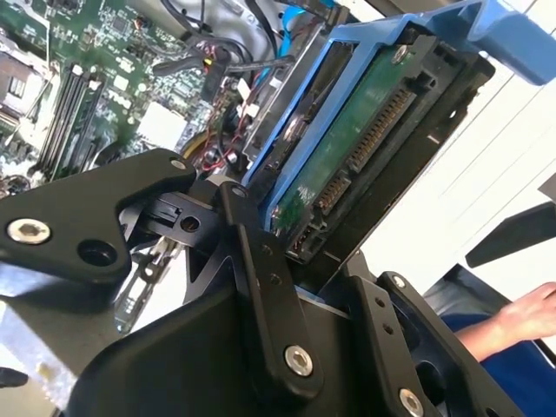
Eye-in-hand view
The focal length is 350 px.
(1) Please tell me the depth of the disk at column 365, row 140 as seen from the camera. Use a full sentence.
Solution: Seen from the camera, the disk at column 365, row 140 lies at a depth of 10.0 centimeters.
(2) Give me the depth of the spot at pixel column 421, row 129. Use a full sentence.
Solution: From the lens, the spot at pixel column 421, row 129 is about 9.5 centimeters away.
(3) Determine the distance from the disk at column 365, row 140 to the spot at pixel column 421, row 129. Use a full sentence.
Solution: The segment joining the disk at column 365, row 140 and the spot at pixel column 421, row 129 has a length of 1.5 centimeters.
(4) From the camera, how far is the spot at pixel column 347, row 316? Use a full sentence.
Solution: The estimated depth of the spot at pixel column 347, row 316 from the camera is 9.7 centimeters.
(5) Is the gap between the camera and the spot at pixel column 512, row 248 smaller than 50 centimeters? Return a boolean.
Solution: False
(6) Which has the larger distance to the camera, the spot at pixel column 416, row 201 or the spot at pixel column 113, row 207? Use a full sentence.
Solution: Comparing how far the spot at pixel column 416, row 201 and the spot at pixel column 113, row 207 are from the camera, the farther is the spot at pixel column 416, row 201.
